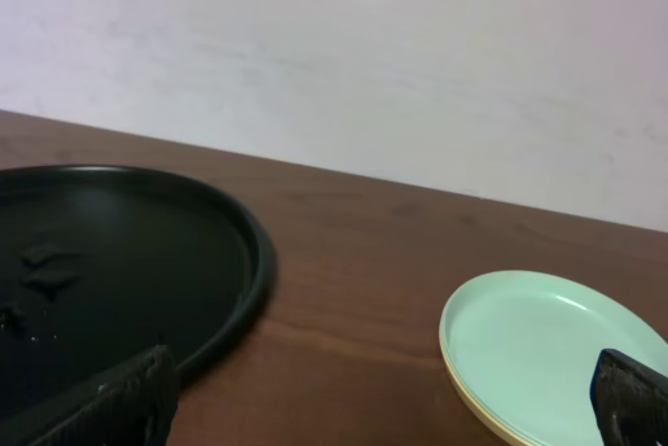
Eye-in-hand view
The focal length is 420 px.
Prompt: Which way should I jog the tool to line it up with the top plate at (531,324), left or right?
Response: Right, I think.

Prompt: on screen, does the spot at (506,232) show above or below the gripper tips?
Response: The spot at (506,232) appears above the gripper tips in the photo.

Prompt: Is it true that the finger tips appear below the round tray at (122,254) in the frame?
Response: Yes.

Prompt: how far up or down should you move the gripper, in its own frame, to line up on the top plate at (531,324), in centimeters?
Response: In the end effector's frame, the vertical correction needed to align with the top plate at (531,324) is 15.9 cm down.

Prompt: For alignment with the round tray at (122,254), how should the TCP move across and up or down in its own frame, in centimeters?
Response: The gripper should go 23.6 cm to the left and 10.6 cm down.

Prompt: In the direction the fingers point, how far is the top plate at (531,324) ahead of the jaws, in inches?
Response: 9.2 in or so.

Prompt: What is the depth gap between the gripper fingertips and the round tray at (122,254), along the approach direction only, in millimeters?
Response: That'd be 264 mm.

